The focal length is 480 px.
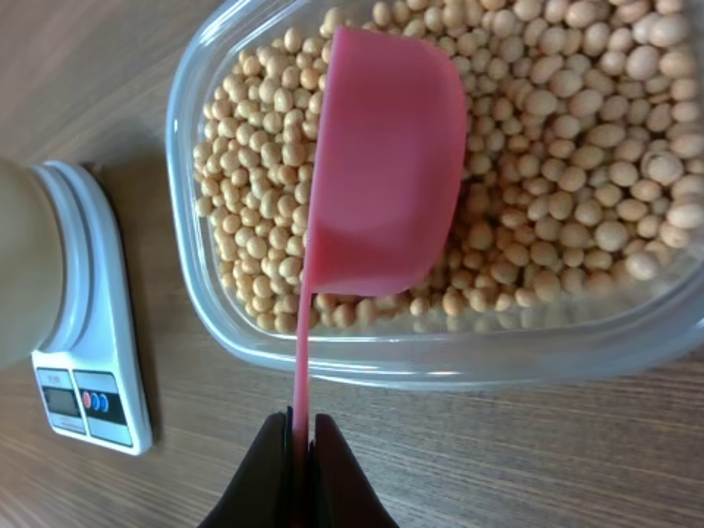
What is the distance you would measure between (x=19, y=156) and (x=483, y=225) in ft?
1.53

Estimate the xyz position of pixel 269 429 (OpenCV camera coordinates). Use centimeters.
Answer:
(-1.5, 2.9, 8.2)

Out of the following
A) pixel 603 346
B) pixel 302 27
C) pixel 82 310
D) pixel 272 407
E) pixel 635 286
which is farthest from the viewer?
pixel 82 310

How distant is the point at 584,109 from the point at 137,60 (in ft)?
0.92

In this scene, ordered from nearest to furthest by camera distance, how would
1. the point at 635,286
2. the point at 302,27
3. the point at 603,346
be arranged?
the point at 603,346, the point at 635,286, the point at 302,27

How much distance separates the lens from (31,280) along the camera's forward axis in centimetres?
26.7

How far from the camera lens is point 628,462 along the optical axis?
0.522 feet

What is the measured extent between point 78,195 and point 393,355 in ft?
0.92

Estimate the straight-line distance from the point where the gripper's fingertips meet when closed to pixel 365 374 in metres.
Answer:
0.04

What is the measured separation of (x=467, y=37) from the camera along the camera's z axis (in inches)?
5.25

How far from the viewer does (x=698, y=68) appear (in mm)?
111

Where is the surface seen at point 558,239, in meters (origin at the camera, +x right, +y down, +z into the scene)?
(0.054, -0.006, 0.132)

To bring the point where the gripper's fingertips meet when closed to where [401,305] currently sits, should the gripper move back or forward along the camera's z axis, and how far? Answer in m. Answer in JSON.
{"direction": "forward", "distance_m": 0.045}

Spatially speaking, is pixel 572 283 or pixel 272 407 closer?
pixel 572 283

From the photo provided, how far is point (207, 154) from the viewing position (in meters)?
0.16

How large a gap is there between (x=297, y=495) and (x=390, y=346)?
5.8 cm

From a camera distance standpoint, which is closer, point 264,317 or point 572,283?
point 572,283

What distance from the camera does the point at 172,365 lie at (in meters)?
0.30

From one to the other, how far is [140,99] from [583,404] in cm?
29.8

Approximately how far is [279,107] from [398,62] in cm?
5.4

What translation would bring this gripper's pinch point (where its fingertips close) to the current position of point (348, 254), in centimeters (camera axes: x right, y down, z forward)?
(0.9, -3.7, 1.6)

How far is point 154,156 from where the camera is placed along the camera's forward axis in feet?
0.97

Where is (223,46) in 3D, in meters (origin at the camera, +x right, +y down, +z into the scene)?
(-0.042, -0.071, 0.150)

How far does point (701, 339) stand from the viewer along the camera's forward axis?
0.09 metres

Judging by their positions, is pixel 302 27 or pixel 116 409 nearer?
pixel 302 27

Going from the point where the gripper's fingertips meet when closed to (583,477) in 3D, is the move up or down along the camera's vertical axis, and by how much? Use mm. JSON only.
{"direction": "down", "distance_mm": 37}

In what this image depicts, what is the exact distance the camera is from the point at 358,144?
0.10 metres
